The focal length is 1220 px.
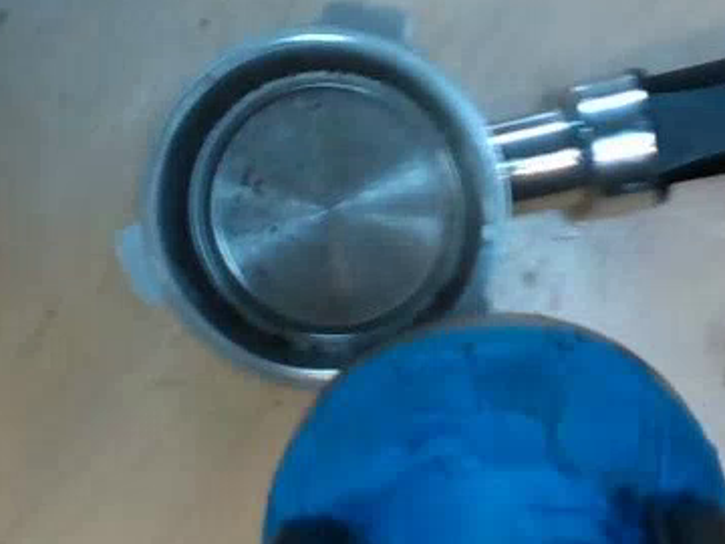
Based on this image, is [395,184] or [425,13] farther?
[425,13]

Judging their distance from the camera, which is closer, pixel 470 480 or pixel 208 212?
pixel 470 480

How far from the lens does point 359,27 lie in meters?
0.246

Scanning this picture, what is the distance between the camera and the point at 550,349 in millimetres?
125

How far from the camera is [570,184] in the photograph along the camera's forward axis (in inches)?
9.01

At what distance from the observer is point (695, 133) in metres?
0.223

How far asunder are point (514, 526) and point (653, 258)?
0.148 m

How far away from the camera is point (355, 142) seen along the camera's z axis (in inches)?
8.73

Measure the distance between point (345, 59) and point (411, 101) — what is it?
1.3cm

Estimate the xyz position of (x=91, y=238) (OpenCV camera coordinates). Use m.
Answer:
(-0.052, -0.006, 0.243)

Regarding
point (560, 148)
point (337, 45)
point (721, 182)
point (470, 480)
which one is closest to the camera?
point (470, 480)

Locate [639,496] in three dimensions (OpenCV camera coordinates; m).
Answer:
(0.027, 0.022, 0.116)

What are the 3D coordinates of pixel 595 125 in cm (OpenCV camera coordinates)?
(4.3, -2.7, 22.6)

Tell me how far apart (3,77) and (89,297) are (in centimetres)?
4.5

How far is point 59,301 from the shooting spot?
242mm

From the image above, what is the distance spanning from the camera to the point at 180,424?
242mm

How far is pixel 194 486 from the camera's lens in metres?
0.241

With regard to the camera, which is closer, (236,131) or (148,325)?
(236,131)

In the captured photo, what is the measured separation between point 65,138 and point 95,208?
15 mm

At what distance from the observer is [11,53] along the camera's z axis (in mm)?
244

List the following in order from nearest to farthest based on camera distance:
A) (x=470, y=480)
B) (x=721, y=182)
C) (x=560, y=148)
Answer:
(x=470, y=480), (x=560, y=148), (x=721, y=182)

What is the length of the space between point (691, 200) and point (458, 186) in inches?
2.34
